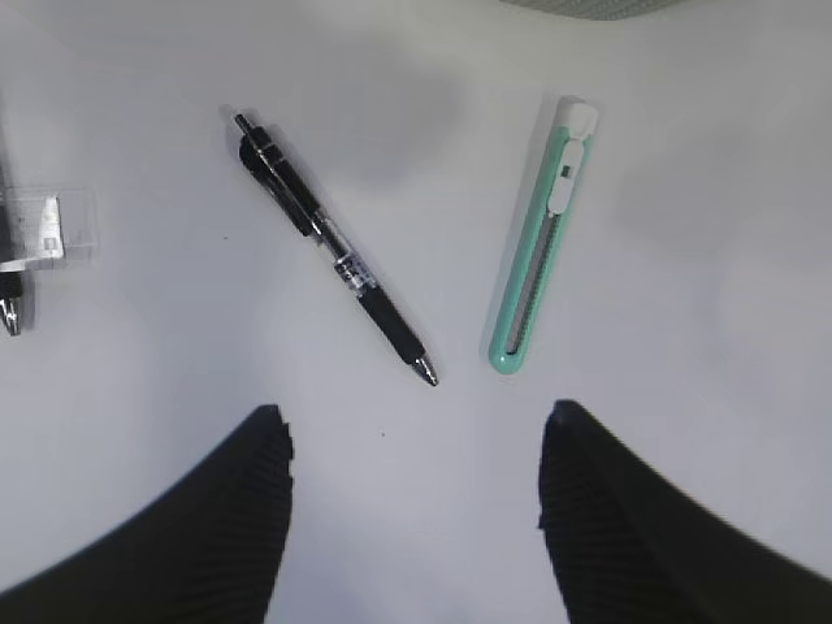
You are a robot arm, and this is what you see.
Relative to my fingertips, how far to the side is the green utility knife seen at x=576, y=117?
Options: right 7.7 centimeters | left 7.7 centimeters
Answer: right 7.7 centimeters
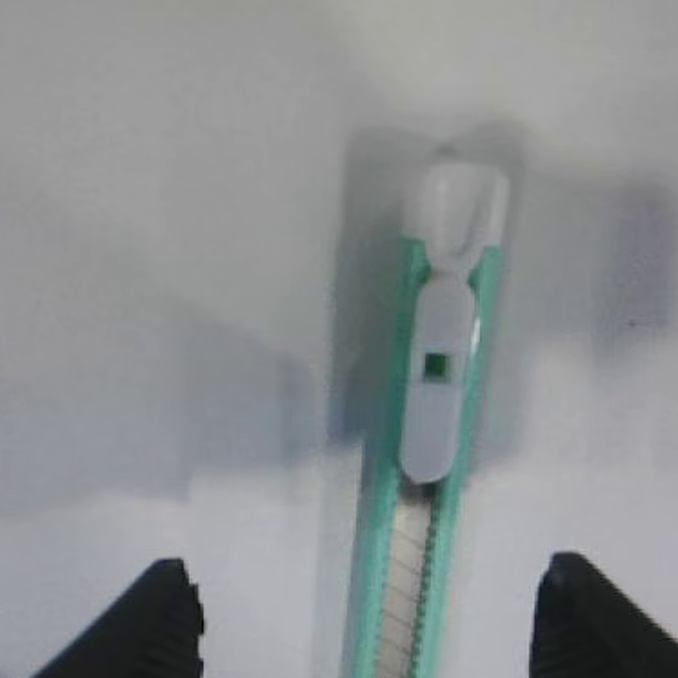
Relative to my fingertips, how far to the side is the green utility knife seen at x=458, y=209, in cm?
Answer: Right 1.5 centimeters.
